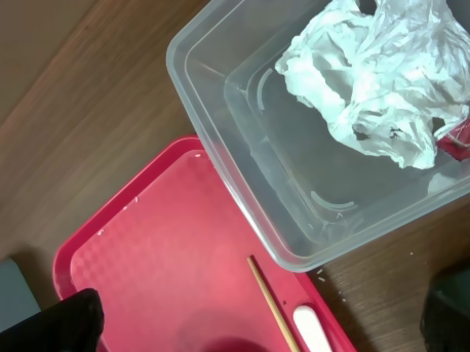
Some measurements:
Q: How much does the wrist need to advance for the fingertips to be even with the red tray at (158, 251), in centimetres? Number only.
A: 23.6
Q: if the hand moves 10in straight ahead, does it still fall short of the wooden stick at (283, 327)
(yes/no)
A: No.
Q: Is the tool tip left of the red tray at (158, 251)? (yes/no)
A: No.
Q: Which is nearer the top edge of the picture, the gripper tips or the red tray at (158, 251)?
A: The red tray at (158, 251).
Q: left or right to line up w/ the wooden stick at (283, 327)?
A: right
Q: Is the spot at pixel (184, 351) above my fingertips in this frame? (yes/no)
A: No.
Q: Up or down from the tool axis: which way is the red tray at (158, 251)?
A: down
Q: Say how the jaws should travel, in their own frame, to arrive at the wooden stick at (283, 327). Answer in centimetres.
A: right: 2.0 / down: 18.8 / forward: 16.2
